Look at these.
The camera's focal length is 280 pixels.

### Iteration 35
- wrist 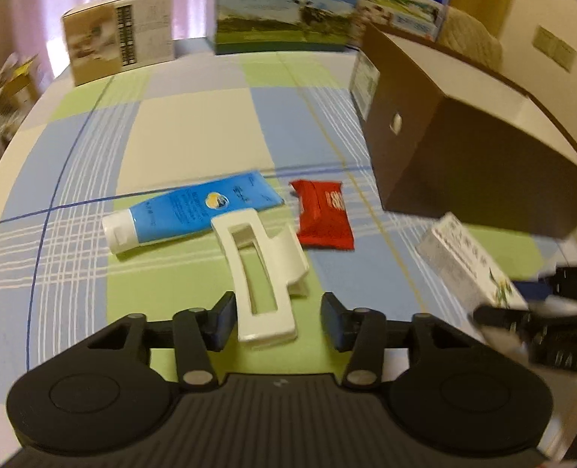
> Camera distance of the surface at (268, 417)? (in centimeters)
~4.9 centimetres
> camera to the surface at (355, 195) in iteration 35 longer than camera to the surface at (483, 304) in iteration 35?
yes
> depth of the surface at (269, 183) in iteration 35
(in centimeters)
~23.9 centimetres

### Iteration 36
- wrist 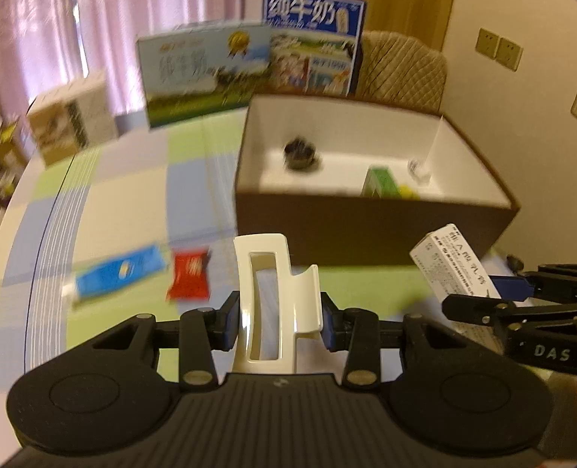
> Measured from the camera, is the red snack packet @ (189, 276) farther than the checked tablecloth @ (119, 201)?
no
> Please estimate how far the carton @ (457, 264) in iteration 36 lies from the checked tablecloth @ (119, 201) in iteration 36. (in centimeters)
~43.2 centimetres
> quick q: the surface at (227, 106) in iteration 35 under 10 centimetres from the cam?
no
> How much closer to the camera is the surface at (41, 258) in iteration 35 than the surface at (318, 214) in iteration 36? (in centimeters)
9.6 centimetres
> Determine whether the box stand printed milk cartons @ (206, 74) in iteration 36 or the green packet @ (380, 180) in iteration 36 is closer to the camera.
the green packet
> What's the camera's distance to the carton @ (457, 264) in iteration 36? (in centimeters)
~17.0 centimetres
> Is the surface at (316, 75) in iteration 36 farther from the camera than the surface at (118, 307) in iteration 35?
yes
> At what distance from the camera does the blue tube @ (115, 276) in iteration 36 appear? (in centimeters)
~28.5 centimetres
